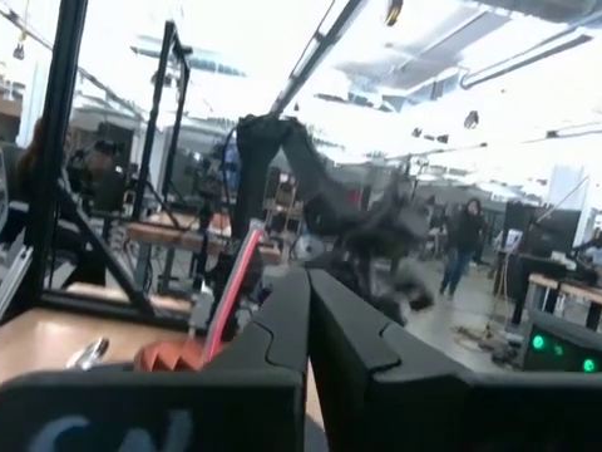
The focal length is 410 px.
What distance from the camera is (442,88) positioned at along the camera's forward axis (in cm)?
508.9

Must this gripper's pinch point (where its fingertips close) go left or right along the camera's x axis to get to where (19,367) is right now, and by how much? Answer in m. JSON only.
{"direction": "left", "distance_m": 0.377}

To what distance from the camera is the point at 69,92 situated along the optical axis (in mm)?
696

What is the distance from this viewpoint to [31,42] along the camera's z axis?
407.9cm

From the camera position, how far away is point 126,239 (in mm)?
2061

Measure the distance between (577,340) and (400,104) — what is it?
11.112 feet

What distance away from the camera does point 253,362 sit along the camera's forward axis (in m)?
0.060

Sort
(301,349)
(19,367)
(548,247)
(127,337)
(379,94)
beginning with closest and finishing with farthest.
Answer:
(301,349) → (19,367) → (127,337) → (548,247) → (379,94)

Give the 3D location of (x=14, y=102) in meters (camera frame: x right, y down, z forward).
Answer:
(-3.102, -1.340, 4.063)

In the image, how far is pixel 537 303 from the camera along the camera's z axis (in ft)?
11.725

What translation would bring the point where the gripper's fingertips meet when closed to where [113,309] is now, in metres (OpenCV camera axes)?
(-0.363, 0.144, 0.641)

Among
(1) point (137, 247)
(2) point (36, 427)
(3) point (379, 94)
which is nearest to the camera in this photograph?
(2) point (36, 427)

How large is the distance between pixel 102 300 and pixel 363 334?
82.5cm

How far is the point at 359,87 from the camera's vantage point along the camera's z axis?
17.225 ft

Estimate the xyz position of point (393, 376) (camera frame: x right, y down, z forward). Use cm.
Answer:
(1.3, 2.1, 5.8)

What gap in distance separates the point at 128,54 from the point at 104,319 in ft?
14.236

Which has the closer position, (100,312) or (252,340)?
(252,340)

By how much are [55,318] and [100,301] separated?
9.2 cm

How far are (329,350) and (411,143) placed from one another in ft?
18.238

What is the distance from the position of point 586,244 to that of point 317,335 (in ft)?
14.031

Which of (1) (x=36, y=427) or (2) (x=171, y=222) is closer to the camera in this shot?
(1) (x=36, y=427)

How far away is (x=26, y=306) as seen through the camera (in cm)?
69.3

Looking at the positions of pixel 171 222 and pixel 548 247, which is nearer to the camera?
pixel 171 222

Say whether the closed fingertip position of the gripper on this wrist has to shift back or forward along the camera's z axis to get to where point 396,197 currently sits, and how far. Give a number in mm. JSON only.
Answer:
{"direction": "forward", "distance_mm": 427}

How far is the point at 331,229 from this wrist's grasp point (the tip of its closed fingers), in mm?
449

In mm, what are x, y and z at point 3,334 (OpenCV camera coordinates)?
(-463, 169, 584)

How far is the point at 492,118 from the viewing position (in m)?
5.022
